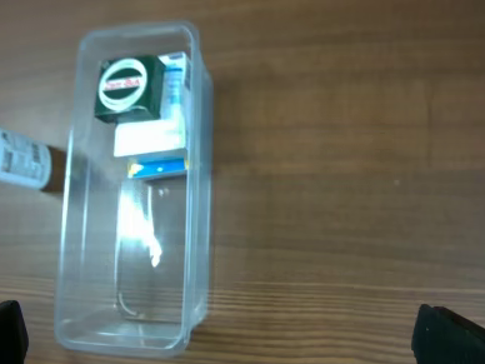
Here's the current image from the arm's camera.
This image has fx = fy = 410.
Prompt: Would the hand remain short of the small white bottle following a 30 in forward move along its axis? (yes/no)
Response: no

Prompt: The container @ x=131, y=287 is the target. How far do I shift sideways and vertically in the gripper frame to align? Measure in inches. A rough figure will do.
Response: You'd move 5 in left and 9 in down.

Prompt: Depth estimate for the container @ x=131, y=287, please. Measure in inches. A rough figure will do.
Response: I'd estimate 18 in.

